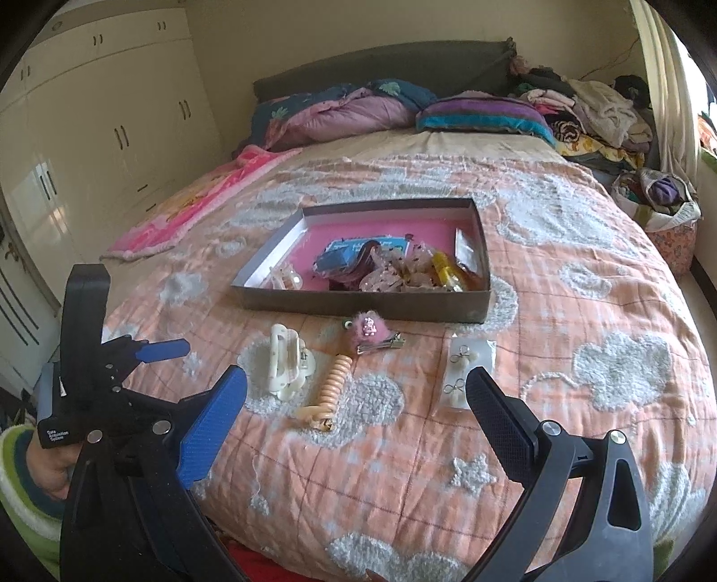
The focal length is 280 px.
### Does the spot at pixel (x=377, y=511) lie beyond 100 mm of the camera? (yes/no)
Yes

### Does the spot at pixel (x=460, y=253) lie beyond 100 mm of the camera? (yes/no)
Yes

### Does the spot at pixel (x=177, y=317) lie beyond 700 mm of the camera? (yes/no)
No

